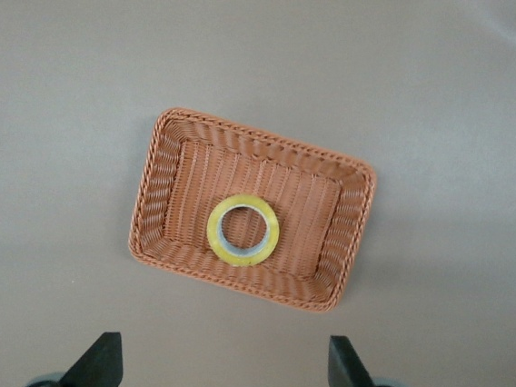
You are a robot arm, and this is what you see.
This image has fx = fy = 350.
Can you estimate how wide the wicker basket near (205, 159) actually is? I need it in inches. 13.5 in
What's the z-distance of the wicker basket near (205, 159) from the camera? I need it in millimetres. 587 mm
